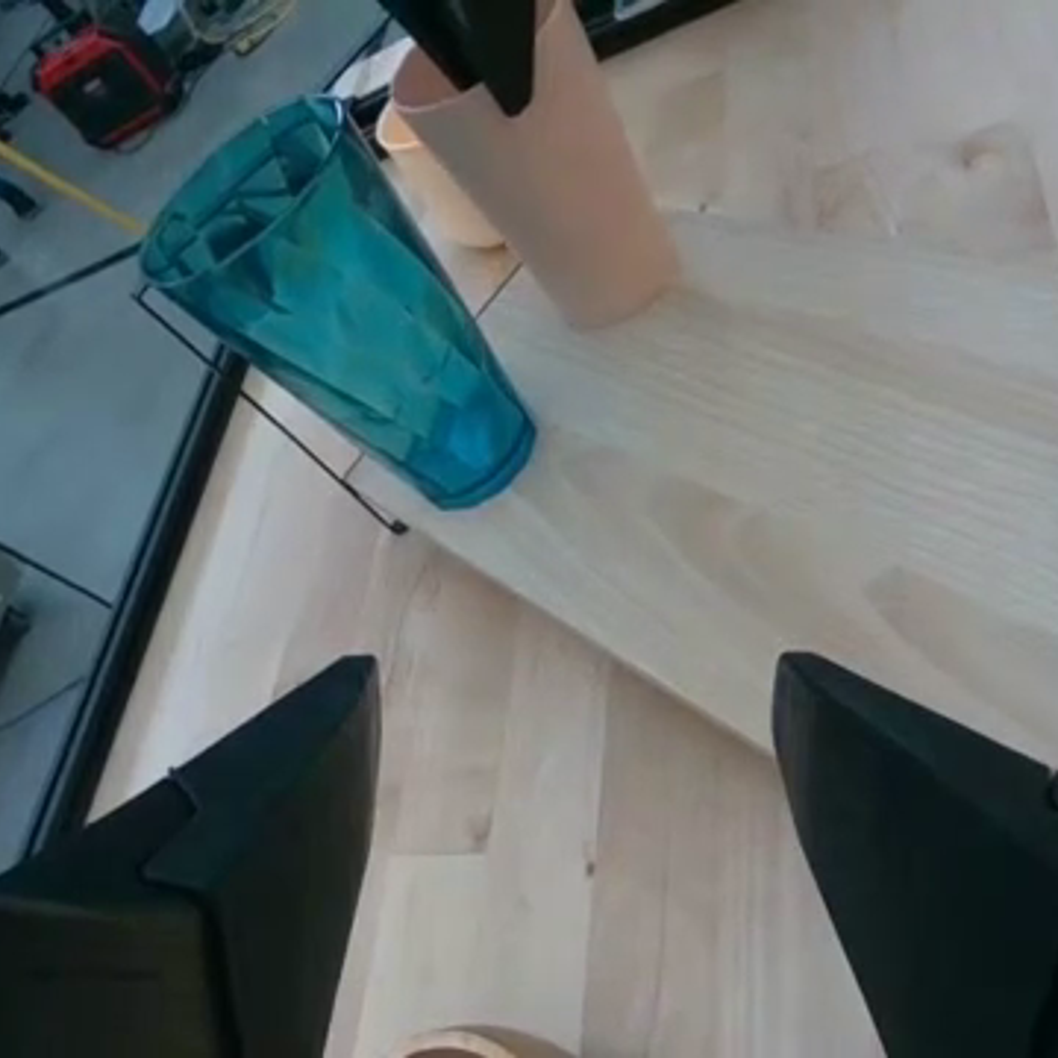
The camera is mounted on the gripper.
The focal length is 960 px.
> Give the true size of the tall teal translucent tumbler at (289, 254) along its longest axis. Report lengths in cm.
15.8 cm.
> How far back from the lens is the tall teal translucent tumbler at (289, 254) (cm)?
29.8 cm.
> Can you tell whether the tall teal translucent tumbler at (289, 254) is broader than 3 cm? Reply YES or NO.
YES.
